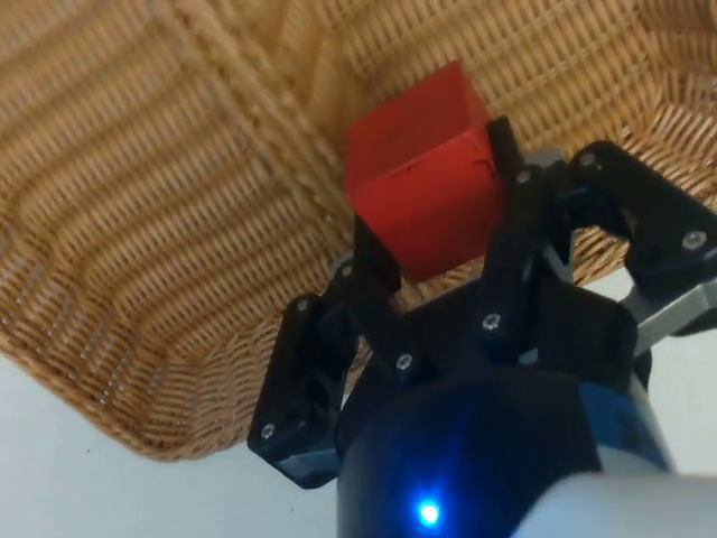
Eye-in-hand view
- Measure the straight-line distance from the spot at (329, 160) to the basket at pixel (146, 224). No need to be exact.
- 135 millimetres.
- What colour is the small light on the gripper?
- The small light is blue.
- How far off is the spot at (254, 379) from whoever took this picture? No need to be exact.
- 417 millimetres.
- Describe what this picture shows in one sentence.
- A black robotic gripper holds a red block over a woven wicker basket with two sections, which sits on a white surface.
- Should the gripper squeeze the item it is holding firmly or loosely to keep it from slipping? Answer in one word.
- Firmly
